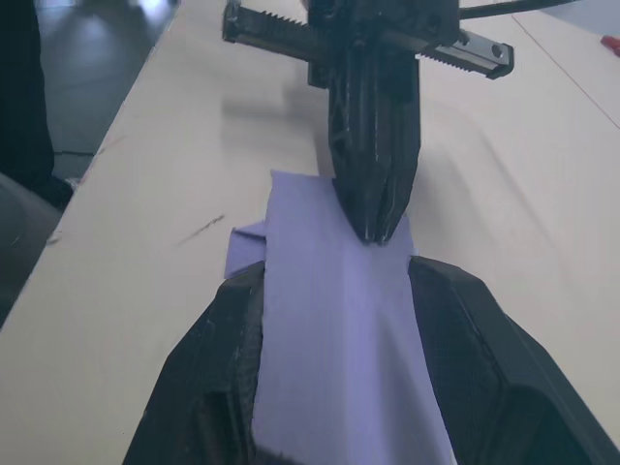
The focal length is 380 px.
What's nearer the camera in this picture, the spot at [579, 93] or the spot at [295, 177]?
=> spot at [295, 177]
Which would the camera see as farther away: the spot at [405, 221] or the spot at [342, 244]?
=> spot at [405, 221]
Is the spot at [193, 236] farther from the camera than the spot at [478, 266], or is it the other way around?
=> spot at [478, 266]
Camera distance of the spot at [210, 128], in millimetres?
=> 159
